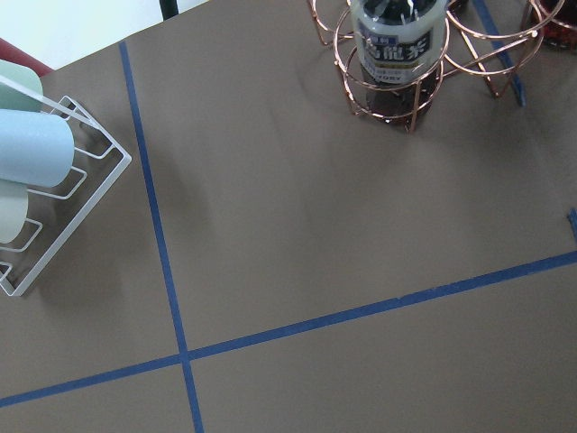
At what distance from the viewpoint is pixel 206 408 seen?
43.3 cm

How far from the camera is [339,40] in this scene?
1.465ft

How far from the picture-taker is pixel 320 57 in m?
0.453

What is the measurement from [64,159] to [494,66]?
1.404ft

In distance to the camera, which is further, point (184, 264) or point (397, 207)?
point (184, 264)

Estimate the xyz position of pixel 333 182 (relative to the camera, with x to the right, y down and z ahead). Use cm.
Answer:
(4.5, -3.7, 43.1)

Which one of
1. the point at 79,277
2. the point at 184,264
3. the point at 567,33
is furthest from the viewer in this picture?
the point at 79,277

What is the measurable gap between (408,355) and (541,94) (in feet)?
0.899

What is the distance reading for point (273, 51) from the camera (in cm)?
46.8

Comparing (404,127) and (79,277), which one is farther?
(79,277)

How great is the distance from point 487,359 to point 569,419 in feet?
0.253

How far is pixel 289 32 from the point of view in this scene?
0.466m

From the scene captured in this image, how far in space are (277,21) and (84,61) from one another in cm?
25.9

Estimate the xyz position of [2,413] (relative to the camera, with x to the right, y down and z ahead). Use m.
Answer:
(-0.343, 0.233, 0.497)

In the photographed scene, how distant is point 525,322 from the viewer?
14.52 inches

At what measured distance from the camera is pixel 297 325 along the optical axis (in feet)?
1.378

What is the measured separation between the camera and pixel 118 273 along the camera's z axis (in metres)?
0.481

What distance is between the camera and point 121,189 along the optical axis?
0.496 metres

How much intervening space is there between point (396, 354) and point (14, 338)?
1.470 ft

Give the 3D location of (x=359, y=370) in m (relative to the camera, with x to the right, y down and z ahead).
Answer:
(0.067, 0.144, 0.399)

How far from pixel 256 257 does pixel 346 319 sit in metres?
0.112

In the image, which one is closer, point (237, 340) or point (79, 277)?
point (237, 340)

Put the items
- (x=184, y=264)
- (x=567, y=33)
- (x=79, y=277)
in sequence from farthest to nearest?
(x=79, y=277), (x=184, y=264), (x=567, y=33)
